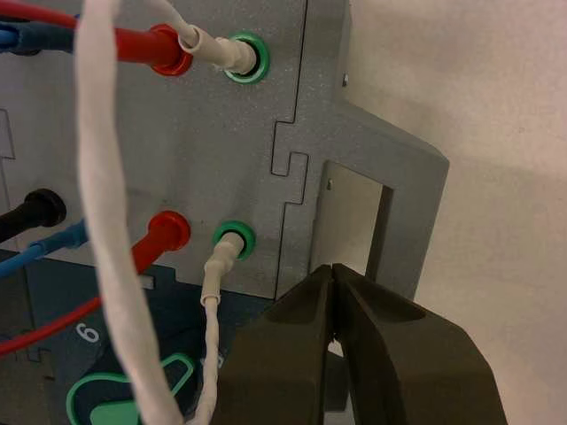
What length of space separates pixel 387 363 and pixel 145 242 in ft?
0.264

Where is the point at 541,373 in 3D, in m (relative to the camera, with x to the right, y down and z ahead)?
(0.159, 0.099, 0.219)

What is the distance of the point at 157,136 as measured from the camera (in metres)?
0.121

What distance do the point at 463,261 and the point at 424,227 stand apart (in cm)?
11.1

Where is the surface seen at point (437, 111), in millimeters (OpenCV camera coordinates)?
(77, -50, 182)

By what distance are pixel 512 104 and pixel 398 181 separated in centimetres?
10.8

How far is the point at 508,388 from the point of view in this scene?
0.228m

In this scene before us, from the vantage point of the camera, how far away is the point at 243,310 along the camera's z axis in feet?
0.456

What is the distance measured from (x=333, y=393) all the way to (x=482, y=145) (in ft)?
0.452

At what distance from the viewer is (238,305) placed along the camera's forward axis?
0.138 metres

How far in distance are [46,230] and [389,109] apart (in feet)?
0.515

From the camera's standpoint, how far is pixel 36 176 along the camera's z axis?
0.134 metres

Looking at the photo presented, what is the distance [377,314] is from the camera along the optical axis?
9.1cm

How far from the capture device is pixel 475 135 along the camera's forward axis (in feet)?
0.599

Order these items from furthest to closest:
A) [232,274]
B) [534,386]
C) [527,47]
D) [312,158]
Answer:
[534,386] → [527,47] → [232,274] → [312,158]

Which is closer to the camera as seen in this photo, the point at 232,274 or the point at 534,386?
the point at 232,274

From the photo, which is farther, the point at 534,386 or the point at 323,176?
the point at 534,386

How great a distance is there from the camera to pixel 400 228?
116 mm

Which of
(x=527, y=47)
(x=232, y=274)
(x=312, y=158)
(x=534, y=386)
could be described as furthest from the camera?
(x=534, y=386)

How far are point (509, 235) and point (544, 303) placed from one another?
48 millimetres

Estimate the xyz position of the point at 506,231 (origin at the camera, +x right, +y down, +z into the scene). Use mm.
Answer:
(121, 10, 196)

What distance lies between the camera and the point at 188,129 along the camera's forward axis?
0.387 ft

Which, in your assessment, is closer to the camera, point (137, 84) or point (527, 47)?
point (137, 84)
